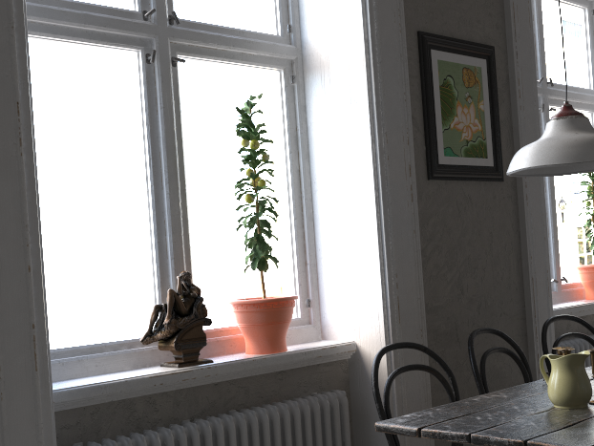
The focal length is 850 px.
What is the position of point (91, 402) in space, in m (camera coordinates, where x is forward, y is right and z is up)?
(2.65, -0.64, -0.56)

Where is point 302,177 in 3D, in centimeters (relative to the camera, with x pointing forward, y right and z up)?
(355, 2, 19)

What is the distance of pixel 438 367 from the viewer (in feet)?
11.3

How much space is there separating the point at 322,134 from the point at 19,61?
1.42 meters

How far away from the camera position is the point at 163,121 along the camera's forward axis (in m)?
3.12

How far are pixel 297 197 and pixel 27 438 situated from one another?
5.27ft

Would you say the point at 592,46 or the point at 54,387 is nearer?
the point at 54,387

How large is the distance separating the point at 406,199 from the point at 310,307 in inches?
24.1

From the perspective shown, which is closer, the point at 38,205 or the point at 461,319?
the point at 38,205

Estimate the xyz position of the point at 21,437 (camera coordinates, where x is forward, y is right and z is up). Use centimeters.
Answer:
(228, -73, -57)

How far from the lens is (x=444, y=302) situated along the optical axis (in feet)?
11.5

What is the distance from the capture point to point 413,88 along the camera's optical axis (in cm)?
348

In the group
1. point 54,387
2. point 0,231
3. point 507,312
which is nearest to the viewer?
point 0,231

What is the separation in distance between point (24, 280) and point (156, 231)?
81cm

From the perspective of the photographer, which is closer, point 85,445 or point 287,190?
point 85,445

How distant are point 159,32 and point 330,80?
2.35ft

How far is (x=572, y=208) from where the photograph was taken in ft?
37.8

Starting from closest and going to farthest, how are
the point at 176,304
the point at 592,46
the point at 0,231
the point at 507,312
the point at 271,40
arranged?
the point at 0,231 < the point at 176,304 < the point at 271,40 < the point at 507,312 < the point at 592,46

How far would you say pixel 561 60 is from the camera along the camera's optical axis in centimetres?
1160

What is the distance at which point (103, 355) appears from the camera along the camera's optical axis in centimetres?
289

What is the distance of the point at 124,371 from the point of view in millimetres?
2886

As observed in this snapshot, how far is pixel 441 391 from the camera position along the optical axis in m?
3.44

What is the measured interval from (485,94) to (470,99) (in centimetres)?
12
